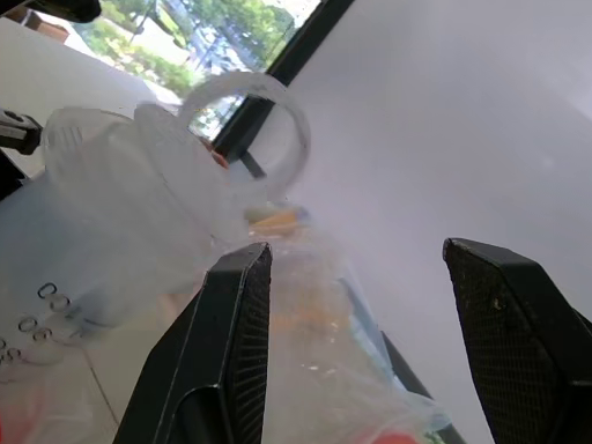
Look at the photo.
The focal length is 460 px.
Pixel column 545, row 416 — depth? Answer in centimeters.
6.2
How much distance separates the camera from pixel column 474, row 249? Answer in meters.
0.087
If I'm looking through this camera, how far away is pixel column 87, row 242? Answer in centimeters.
13.3
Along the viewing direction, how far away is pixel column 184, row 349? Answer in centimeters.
6.5
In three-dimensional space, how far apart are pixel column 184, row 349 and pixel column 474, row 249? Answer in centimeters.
5.6
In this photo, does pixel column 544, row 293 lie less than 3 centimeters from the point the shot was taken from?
no
